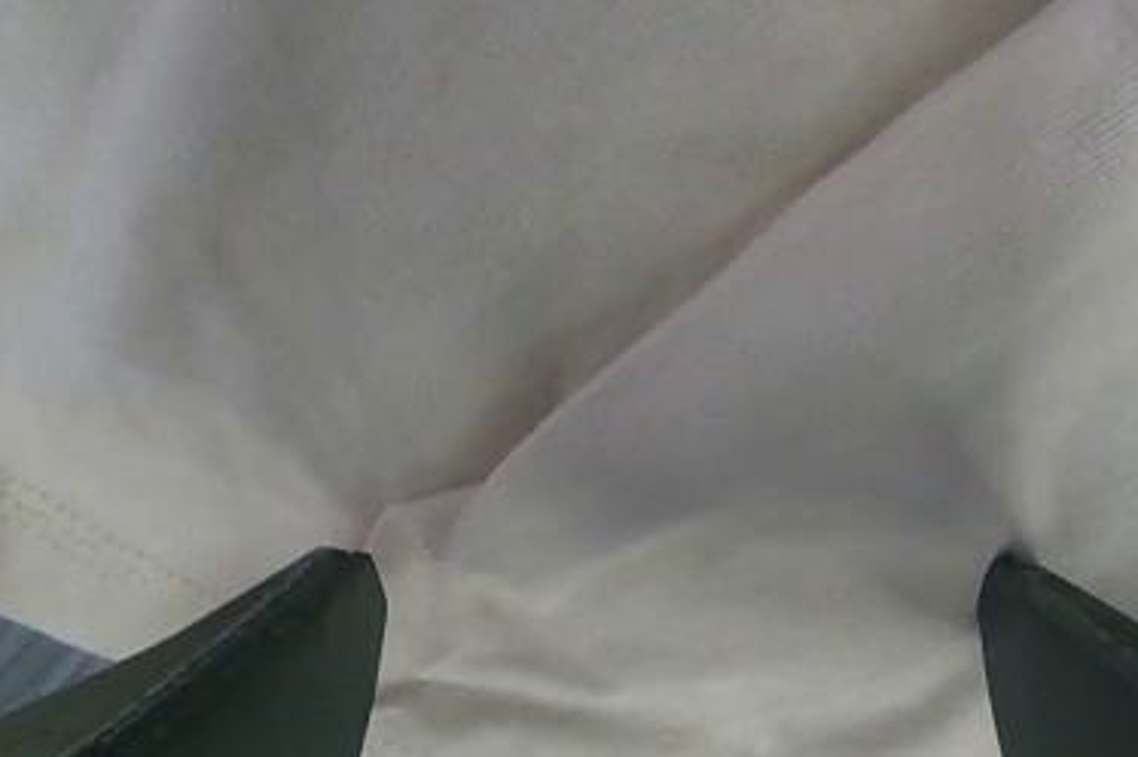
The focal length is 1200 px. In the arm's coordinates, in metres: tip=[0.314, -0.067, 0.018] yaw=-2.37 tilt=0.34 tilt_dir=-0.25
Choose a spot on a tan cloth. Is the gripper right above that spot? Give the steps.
Tan cloth: pixel (666, 169)
Where the gripper would land: (687, 558)
Error right in the picture: about -0.002 m
Error up in the picture: about 0.051 m
Picture right, in the arm's axes = (cos(yaw), sin(yaw)) = (cos(-2.37), sin(-2.37)) = (-0.717, -0.697)
Picture up, in the arm's axes = (-sin(yaw), cos(yaw)) = (0.697, -0.717)
Move = error right * picture right + error up * picture up = -0.002 * (-0.717, -0.697) + 0.051 * (0.697, -0.717) = (0.037, -0.035) m
New position = tip + move = (0.314, -0.067) + (0.037, -0.035) = (0.351, -0.102) m
Distance to move = sqrt(0.037^2 + (-0.035)^2) = 0.051 m
Lined up (within 0.02 m)? 0.051 >= 0.02, so no
